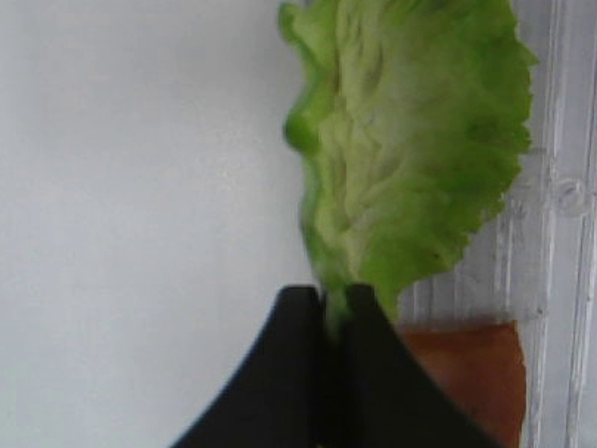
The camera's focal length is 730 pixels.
Prompt: Can you tell how far pixel (x=357, y=344) is from the camera? Tell me briefly.
Response: Along the camera's viewing axis, pixel (x=357, y=344) is 98 mm out.

Prompt: Checking: how far is pixel (x=389, y=369) from my camera right now? Tell me briefly.
Response: Pixel (x=389, y=369) appears at a camera distance of 92 mm.

Prompt: I need the actual distance from pixel (x=16, y=380) to pixel (x=24, y=140), not the on-screen one. Answer in a sentence.
Response: Measured in 3D, the distance from pixel (x=16, y=380) to pixel (x=24, y=140) is 71 mm.

Prompt: How distant is pixel (x=522, y=232) from pixel (x=357, y=344)? Answer in a sentence.
Response: The vector from pixel (x=357, y=344) to pixel (x=522, y=232) has a length of 109 mm.

Prompt: Tell me how far into the scene pixel (x=16, y=380) sits, measured from the camera. Tell me briefly.
Response: The photo places pixel (x=16, y=380) at a depth of 211 mm.

Prompt: Can you measure pixel (x=195, y=223) to pixel (x=560, y=308)? Answer in a sentence.
Response: A straight line from pixel (x=195, y=223) to pixel (x=560, y=308) would be 102 mm long.

